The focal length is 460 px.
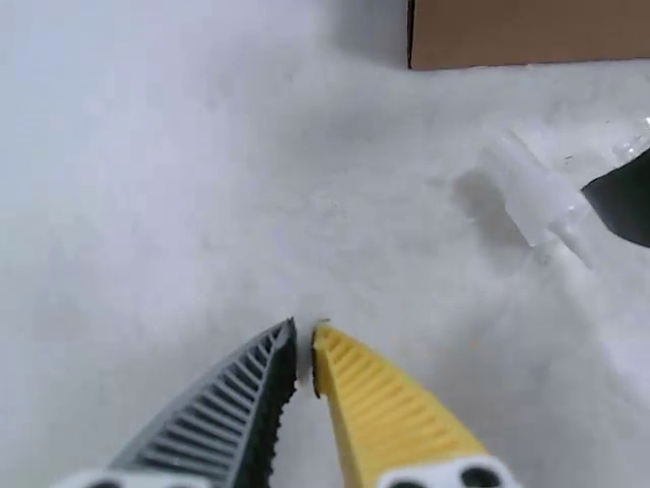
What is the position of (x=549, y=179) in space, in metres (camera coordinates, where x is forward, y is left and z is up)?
(0.176, -0.085, 0.025)

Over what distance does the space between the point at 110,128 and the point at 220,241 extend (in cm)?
9.3

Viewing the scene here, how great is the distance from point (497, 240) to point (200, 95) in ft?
0.515

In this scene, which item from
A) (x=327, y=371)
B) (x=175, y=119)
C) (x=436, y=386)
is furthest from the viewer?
(x=175, y=119)

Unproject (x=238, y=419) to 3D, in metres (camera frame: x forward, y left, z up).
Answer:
(0.092, 0.018, -0.035)

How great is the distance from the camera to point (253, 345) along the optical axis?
0.117 m

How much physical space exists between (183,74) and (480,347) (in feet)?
0.633

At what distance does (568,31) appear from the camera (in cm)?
20.1

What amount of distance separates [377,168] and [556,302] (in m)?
0.088

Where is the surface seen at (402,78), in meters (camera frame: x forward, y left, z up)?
(0.218, -0.036, 0.079)

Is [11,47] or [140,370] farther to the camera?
[11,47]

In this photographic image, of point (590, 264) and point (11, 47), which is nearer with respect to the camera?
point (590, 264)

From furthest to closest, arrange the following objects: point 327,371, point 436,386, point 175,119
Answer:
point 175,119
point 436,386
point 327,371

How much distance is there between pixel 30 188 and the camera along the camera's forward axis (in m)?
0.224

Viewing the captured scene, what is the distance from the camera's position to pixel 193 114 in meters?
0.225

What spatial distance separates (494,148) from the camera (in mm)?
192

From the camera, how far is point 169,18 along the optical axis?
0.256m

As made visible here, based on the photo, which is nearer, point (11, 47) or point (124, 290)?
point (124, 290)

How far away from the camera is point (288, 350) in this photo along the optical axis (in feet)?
0.407

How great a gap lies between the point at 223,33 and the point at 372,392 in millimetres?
216

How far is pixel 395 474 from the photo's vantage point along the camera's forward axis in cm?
7.6

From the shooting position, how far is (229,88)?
228 millimetres
